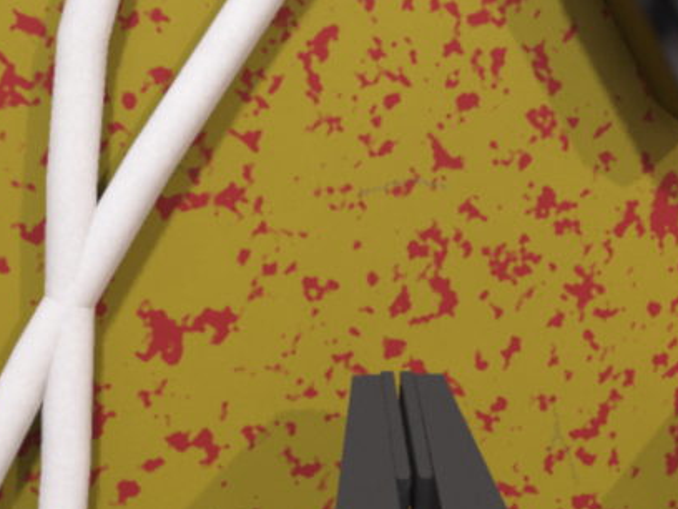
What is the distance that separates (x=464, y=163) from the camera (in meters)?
0.112

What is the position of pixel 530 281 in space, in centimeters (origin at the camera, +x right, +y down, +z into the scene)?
(2.8, 0.4, 11.8)

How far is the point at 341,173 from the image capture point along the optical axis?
0.108 meters

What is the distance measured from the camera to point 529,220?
11.6cm

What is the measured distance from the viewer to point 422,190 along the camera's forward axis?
0.111m

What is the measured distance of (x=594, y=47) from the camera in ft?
0.378

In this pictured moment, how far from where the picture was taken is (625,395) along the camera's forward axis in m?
0.124

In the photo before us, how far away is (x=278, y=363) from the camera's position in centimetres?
10.9

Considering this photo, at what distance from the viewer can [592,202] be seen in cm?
11.8

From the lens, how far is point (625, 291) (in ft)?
0.400
